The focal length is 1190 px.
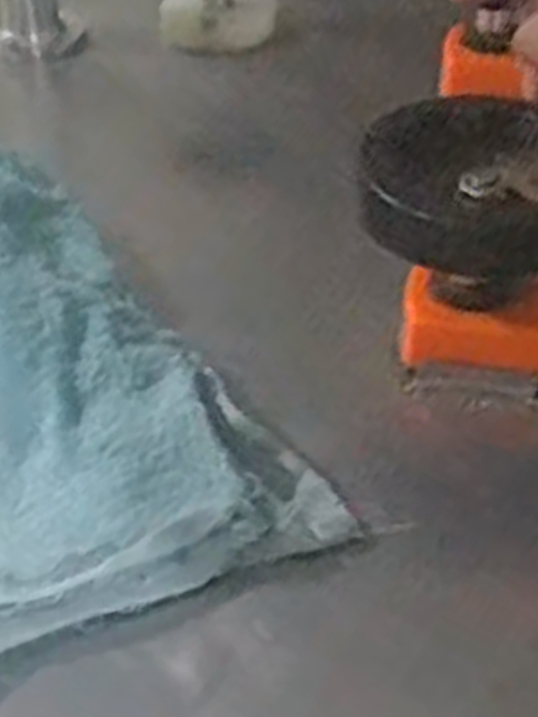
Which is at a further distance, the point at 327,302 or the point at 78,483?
the point at 327,302

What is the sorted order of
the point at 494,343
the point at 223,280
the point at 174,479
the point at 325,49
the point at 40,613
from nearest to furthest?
the point at 40,613 → the point at 174,479 → the point at 494,343 → the point at 325,49 → the point at 223,280

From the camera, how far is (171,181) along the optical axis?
787mm

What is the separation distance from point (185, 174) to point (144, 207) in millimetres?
37

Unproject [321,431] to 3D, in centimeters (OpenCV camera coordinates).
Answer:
(2.1, 2.9, 48.0)

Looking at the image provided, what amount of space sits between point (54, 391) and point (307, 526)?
12.0 cm

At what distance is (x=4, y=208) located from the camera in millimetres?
541

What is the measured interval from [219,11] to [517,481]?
40.4 centimetres

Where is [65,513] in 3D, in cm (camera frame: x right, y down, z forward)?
(-7.6, 5.8, 43.7)

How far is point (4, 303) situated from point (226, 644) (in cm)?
17.0

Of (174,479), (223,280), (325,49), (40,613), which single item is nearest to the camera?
(40,613)

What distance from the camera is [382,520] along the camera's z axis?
45.3 centimetres

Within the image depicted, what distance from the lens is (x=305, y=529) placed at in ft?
1.423

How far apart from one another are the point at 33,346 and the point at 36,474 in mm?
58

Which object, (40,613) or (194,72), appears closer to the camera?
(40,613)

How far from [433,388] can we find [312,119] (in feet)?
0.981

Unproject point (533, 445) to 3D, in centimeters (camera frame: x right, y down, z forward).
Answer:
(10.5, 3.5, 48.5)

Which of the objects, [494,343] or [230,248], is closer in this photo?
[494,343]

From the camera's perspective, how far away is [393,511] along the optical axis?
45.7 cm

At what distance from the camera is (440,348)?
496mm

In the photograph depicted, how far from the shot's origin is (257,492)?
437 millimetres

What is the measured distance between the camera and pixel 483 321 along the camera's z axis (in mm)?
494

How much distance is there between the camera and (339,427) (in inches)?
19.05
